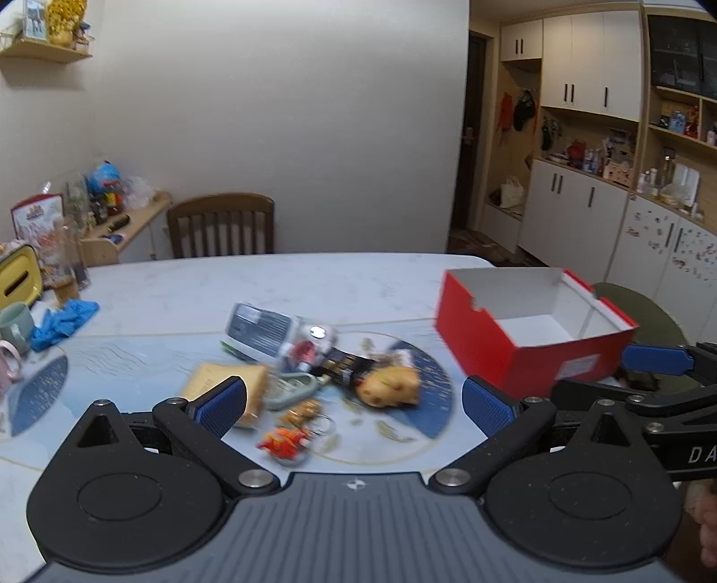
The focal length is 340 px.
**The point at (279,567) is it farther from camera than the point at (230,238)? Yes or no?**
no

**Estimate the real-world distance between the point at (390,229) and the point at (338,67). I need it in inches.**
30.9 in

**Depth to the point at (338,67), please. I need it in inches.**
44.6 in

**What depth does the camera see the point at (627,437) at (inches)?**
2.4 in

